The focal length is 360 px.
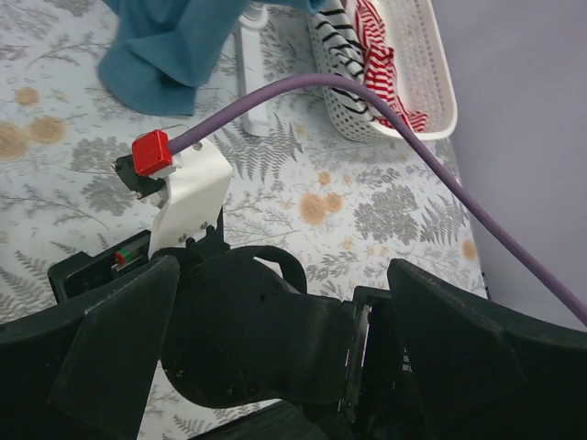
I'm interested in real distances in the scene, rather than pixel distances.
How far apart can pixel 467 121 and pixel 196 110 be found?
570 millimetres

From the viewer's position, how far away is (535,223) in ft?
2.145

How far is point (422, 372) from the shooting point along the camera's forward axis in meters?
0.115

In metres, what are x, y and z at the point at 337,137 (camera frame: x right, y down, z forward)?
(0.082, -0.137, 0.572)

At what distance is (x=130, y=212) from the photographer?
397 millimetres

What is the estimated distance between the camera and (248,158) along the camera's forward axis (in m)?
0.483

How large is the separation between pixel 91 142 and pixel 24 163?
0.066m

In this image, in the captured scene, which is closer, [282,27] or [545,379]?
[545,379]

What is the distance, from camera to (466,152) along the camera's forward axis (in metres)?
0.749

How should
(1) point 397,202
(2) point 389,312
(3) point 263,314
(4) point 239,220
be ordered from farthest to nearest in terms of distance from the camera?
(1) point 397,202, (4) point 239,220, (2) point 389,312, (3) point 263,314

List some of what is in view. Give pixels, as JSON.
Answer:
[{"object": "purple cable", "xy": [367, 92]}]

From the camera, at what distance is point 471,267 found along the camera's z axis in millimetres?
685

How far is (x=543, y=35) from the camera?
0.615m

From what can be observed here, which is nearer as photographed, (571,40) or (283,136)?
(283,136)

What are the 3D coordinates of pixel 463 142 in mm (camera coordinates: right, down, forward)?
(372, -170, 750)

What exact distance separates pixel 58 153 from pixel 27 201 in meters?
0.058

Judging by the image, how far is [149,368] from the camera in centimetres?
12.1

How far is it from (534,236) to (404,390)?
0.641m
